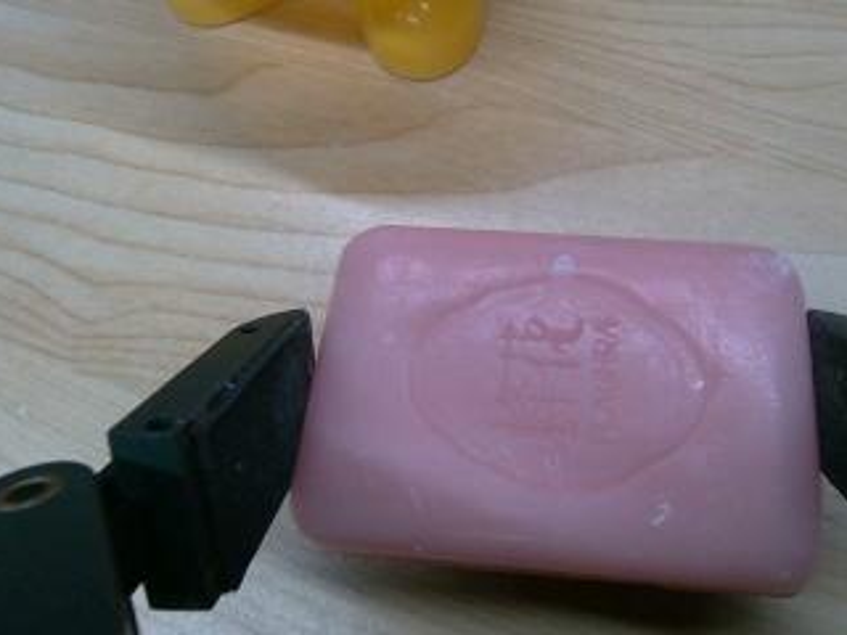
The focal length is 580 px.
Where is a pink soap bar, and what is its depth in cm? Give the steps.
Pixel: (562, 429)
Edge pixels: (315, 382), (814, 425)
Apparent size = √((814 - 315)² + (425 - 382)²) = 501 px
Physical size ≈ 6.9 cm
Distance = focal length · physical size / apparent size = 580 · 6.9 / 501 = 8.0 cm
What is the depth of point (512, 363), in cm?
7.9
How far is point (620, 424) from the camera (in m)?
0.076
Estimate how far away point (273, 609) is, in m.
0.102
